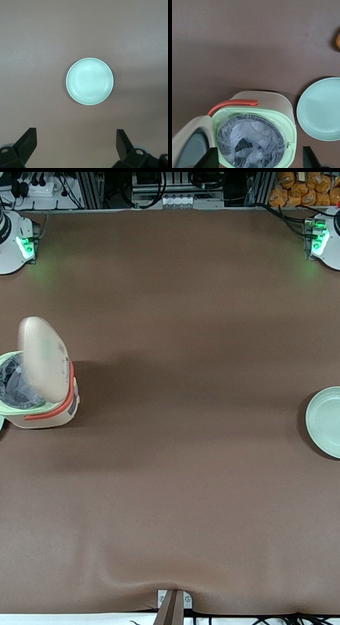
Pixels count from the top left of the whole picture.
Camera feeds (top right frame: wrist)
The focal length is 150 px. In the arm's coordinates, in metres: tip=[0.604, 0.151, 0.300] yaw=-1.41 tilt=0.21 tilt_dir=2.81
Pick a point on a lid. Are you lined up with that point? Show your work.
Lid: at (180, 149)
Where the gripper would land: (278, 80)
Error right in the picture ≈ -0.115 m
Error up in the picture ≈ -0.029 m
Picture right, in the arm's axes = (cos(yaw), sin(yaw)) = (cos(-1.41), sin(-1.41)) = (0.160, -0.987)
Picture up, in the arm's axes = (-sin(yaw), cos(yaw)) = (0.987, 0.160)
Move = error right × picture right + error up × picture up = -0.115 × (0.160, -0.987) + (-0.029) × (0.987, 0.160) = (-0.047, 0.109) m
Target = tip + move = (0.604, 0.151) + (-0.047, 0.109) = (0.557, 0.260) m
Length of the move = √((-0.047)² + 0.109²) = 0.119 m
Lined up (within 0.02 m)? 0.119 ≥ 0.02, so no
